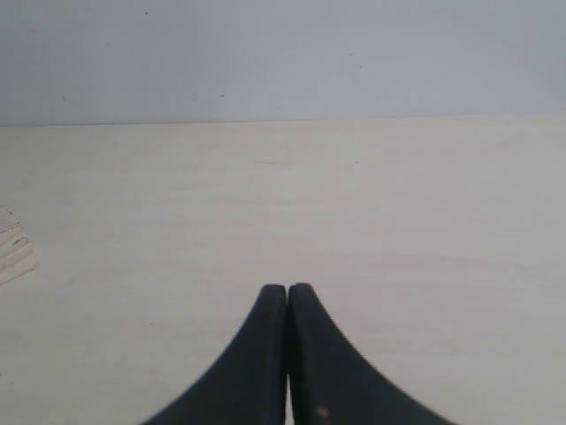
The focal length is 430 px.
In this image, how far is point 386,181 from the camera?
534mm

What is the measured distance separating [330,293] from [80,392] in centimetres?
20.3

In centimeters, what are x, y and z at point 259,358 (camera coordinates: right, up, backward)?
(-0.4, -2.9, -7.9)

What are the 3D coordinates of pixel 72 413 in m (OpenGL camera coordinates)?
(-0.141, -0.146, -0.295)

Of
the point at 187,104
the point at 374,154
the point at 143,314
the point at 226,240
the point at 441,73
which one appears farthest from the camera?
the point at 187,104

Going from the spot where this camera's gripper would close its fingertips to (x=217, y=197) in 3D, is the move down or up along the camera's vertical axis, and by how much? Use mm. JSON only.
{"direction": "up", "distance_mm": 31}

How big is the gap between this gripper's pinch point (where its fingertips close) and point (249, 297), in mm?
266

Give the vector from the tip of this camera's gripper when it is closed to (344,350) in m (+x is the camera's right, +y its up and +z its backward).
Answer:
(0.010, 0.005, 0.037)

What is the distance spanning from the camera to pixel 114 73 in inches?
26.77

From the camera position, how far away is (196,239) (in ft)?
1.478

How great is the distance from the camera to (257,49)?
2.122 feet

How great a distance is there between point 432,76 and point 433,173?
0.192 m

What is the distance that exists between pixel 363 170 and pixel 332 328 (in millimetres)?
481

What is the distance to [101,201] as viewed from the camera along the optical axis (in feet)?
1.699

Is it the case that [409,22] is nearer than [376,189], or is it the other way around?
[376,189]

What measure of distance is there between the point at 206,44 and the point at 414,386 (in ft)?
1.758

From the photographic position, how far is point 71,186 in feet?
1.803

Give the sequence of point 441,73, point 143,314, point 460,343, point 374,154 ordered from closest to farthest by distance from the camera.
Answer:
point 460,343 < point 143,314 < point 374,154 < point 441,73

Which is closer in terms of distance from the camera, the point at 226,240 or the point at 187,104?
the point at 226,240

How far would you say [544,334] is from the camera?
33.4cm

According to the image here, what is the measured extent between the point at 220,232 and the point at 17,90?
478 millimetres

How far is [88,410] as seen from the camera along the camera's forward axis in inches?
11.68

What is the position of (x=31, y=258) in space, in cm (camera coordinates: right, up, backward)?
(-24.0, -6.0, -42.2)

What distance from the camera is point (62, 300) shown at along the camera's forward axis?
0.384m

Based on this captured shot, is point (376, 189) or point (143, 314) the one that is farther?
point (376, 189)

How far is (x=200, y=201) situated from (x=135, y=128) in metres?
0.258

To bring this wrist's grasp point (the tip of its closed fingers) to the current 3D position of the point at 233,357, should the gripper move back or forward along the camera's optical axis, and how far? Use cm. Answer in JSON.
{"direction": "back", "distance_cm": 4.0}
